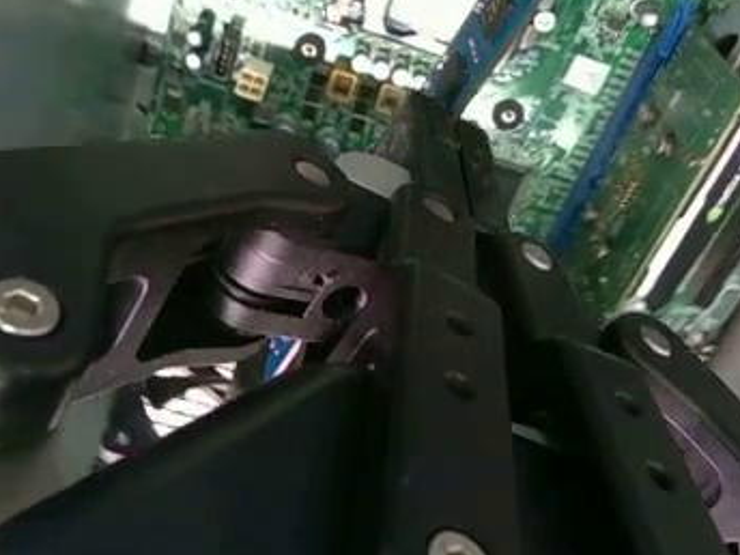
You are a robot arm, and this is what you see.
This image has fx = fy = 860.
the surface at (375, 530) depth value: 3 inches
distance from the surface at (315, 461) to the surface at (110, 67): 9 inches
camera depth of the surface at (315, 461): 3 inches
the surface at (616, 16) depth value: 11 inches
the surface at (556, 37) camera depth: 11 inches
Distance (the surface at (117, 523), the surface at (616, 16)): 10 inches
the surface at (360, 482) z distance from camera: 3 inches
